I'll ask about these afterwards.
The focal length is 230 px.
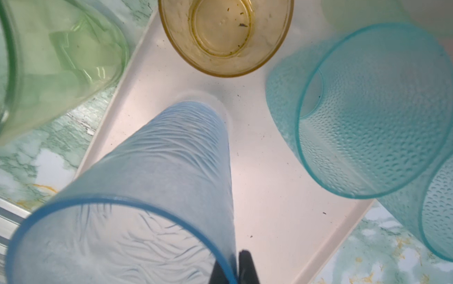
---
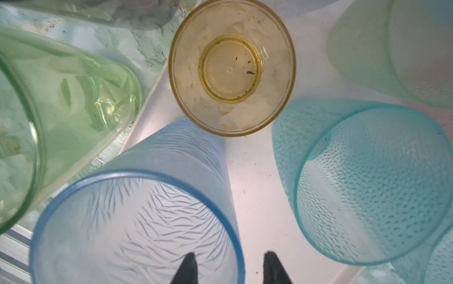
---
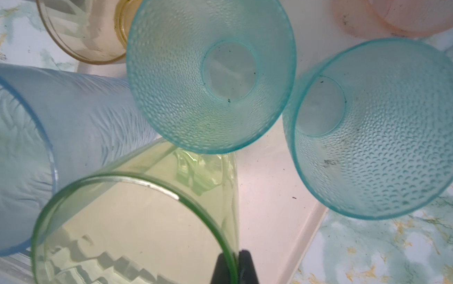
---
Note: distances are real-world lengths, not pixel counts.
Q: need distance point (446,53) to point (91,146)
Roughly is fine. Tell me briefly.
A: Around 28 centimeters, point to point.
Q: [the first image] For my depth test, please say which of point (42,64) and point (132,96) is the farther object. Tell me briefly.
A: Point (132,96) is the more distant one.
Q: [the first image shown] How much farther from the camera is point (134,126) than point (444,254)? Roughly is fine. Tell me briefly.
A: by 8 centimeters
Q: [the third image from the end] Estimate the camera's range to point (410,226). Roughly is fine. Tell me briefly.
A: Maybe 14 centimeters.
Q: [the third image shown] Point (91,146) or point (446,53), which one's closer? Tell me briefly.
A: Point (91,146) is the nearer one.
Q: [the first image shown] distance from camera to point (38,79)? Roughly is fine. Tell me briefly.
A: Somewhere near 8 centimeters.
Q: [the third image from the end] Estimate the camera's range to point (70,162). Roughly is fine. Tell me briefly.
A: I'd say 23 centimeters.
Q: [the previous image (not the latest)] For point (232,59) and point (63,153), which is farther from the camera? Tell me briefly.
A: Point (232,59) is farther.
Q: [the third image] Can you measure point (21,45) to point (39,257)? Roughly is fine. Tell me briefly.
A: Straight line: 23 centimeters.
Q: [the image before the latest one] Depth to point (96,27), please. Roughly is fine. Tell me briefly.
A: Maybe 20 centimeters.
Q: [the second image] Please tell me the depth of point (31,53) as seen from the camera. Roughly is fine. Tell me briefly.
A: Approximately 9 centimeters.
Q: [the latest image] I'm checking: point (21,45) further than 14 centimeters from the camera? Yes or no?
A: yes
